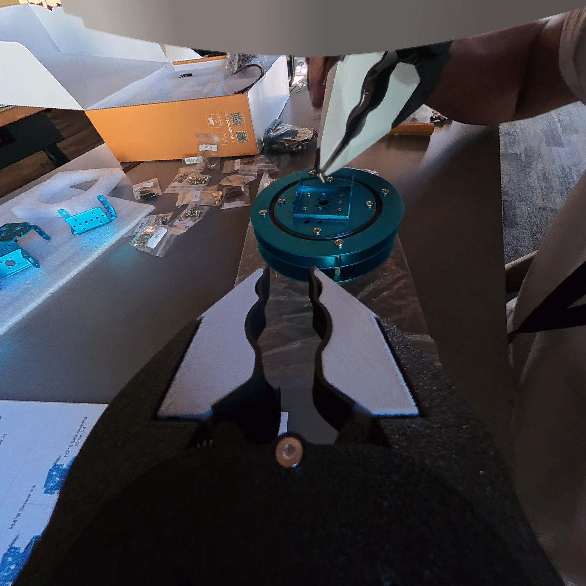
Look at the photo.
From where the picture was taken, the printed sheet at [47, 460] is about 173 mm away.
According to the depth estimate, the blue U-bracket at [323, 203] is 199 mm from the camera.
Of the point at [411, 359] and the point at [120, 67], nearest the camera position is the point at [411, 359].
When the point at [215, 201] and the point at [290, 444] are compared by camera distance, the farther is the point at [215, 201].
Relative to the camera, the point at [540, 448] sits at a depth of 154 mm.
